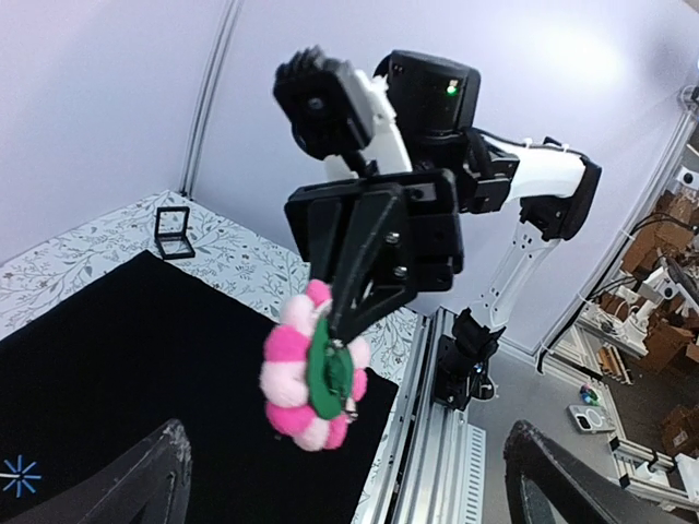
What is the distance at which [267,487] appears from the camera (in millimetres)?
379

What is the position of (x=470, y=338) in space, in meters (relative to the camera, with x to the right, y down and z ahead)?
(0.216, 0.144, 0.615)

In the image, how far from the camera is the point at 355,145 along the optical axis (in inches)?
6.84

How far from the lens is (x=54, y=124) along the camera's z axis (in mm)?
466

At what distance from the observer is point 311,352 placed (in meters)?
0.13

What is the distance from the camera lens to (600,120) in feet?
2.00

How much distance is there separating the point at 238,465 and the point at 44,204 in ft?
1.83

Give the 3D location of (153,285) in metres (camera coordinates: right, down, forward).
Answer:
(-0.335, 0.051, 0.588)

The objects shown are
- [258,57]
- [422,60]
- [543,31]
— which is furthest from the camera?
[258,57]

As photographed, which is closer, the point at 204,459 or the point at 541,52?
the point at 204,459

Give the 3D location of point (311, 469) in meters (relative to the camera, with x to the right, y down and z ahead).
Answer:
(-0.044, 0.272, 0.421)

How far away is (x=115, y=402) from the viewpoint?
1.269 ft

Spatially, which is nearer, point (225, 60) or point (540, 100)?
point (540, 100)

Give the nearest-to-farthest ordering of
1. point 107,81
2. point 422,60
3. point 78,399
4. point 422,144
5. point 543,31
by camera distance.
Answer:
point 422,60
point 422,144
point 78,399
point 107,81
point 543,31

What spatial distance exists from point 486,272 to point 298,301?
75.8 cm

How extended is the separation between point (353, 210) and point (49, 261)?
62.8 centimetres

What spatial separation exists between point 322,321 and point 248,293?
1.861ft

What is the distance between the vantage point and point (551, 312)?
0.80 metres

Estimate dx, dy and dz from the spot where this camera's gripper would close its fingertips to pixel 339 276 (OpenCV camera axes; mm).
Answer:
(-3, -44, 67)

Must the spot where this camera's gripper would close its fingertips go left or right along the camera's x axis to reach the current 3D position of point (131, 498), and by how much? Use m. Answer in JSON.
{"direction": "left", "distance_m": 0.048}

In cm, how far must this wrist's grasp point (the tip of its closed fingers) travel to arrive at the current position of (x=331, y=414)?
4.4

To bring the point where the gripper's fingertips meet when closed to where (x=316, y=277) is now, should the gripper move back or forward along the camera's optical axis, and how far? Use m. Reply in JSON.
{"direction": "forward", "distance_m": 0.074}

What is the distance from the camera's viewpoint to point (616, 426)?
2.273ft

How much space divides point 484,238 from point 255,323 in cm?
51.5

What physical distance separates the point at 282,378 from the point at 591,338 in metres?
1.30

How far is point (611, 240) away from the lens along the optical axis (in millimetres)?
691

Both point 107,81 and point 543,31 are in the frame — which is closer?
point 107,81
